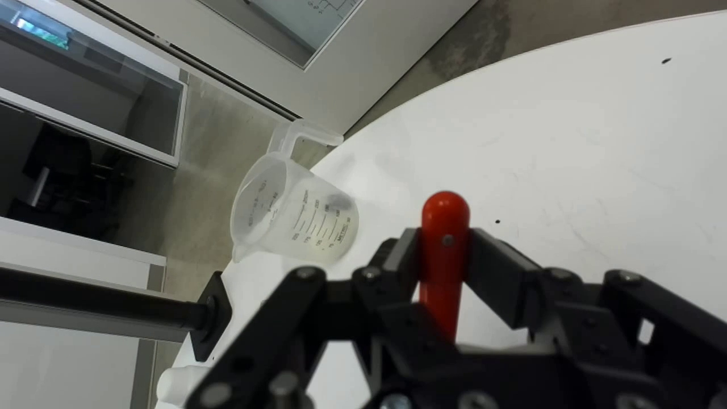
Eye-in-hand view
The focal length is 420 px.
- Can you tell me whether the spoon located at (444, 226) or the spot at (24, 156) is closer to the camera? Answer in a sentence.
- Of the spot at (24, 156) and the spoon located at (444, 226), the one nearer the lens is the spoon located at (444, 226).
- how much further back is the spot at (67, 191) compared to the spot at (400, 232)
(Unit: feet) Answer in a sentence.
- How much farther the spot at (67, 191) is than the spot at (400, 232) from the camera: 9.7 feet.
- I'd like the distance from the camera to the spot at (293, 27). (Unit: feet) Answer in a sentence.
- The distance from the camera to the spot at (293, 27) is 4.7 feet.
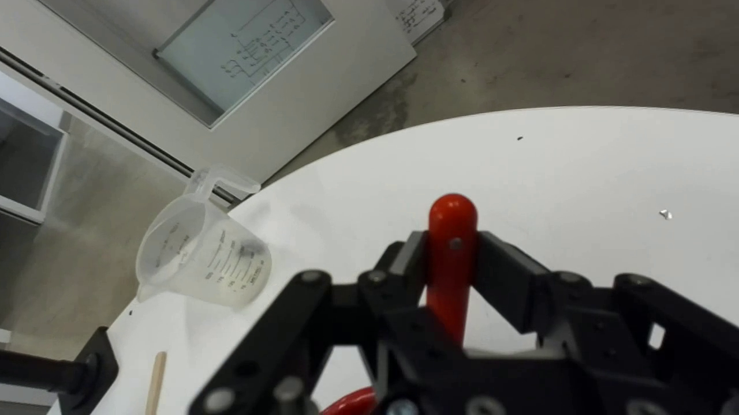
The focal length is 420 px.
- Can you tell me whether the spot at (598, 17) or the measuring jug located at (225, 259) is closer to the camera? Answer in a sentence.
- Of the measuring jug located at (225, 259) and the spot at (598, 17), the one nearer the lens is the measuring jug located at (225, 259).
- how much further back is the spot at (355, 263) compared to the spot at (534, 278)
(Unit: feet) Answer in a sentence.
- How much farther the spot at (355, 263) is than the spot at (534, 278) from the camera: 0.7 feet.
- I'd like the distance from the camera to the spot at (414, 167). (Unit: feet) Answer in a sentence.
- The distance from the camera to the spot at (414, 167) is 1.1 feet.
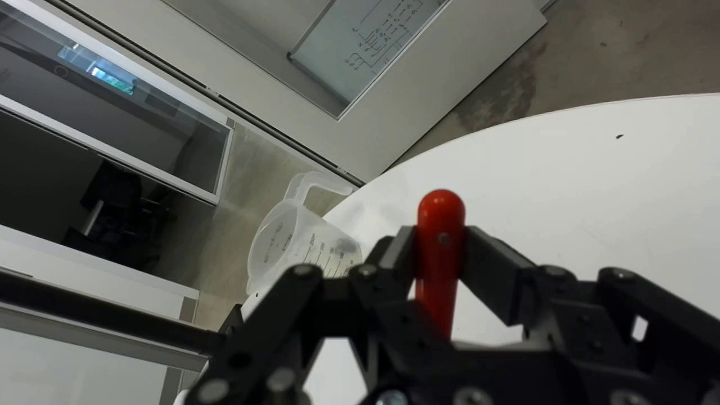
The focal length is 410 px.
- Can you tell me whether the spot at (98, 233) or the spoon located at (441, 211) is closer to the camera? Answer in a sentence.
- Of the spoon located at (441, 211) and the spot at (98, 233), the one nearer the lens is the spoon located at (441, 211).
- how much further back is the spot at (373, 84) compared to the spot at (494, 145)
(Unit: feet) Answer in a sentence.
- How much farther the spot at (373, 84) is than the spot at (494, 145) from the camera: 3.9 feet.
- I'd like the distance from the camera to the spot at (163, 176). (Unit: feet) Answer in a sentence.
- The distance from the camera to the spot at (163, 176) is 11.6 feet.
